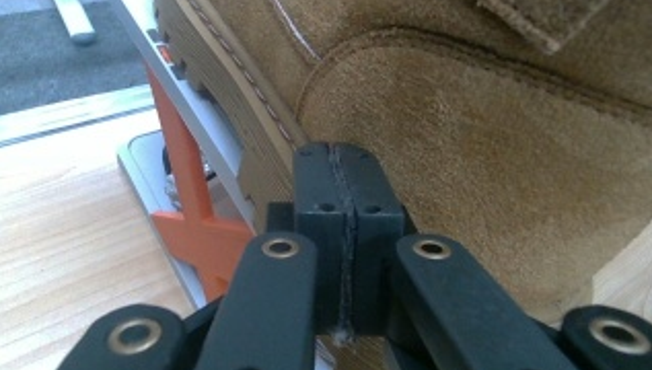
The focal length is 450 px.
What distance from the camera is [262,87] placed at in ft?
0.49

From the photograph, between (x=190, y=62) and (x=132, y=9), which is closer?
(x=190, y=62)

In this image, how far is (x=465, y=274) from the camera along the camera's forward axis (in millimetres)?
72

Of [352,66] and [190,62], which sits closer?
[352,66]

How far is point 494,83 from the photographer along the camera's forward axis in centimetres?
11.0

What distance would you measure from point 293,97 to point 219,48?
3.9cm

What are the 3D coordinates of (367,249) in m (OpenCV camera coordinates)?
(0.008, 0.013, 0.088)

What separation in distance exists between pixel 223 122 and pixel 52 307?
0.20 metres

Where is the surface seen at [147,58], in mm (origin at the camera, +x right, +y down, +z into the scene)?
(-83, -59, 202)

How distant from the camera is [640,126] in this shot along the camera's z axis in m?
0.11

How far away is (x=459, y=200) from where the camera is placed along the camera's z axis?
0.362 feet

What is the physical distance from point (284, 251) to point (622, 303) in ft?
1.48

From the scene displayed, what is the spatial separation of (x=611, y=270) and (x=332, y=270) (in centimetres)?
45.2

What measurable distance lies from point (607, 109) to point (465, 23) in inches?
1.51

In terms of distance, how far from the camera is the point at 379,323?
0.301 feet

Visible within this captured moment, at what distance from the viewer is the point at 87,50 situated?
1261 mm

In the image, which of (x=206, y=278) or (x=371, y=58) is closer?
(x=371, y=58)

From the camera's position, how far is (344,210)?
0.09 m

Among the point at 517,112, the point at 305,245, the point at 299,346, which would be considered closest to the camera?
the point at 299,346

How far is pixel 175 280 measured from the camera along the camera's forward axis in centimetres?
30.9

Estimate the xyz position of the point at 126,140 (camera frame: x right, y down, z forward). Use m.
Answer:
(-0.163, -0.036, 0.354)

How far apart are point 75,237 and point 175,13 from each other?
0.21m

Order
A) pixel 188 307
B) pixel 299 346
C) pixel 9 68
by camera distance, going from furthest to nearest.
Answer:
pixel 9 68 → pixel 188 307 → pixel 299 346
